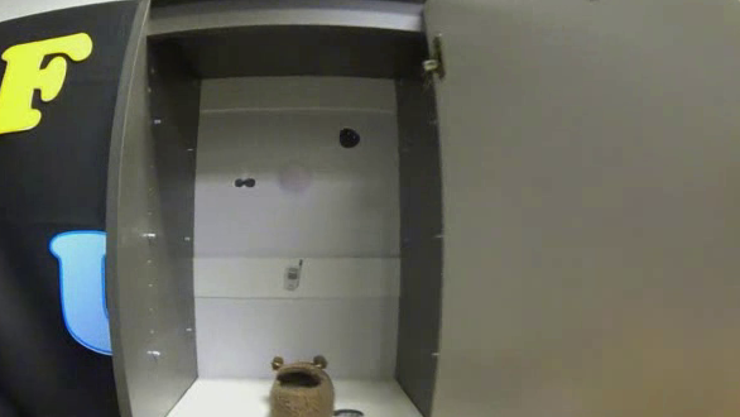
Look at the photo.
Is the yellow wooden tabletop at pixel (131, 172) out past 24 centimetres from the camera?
Not in the image.
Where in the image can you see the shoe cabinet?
(148, 220)
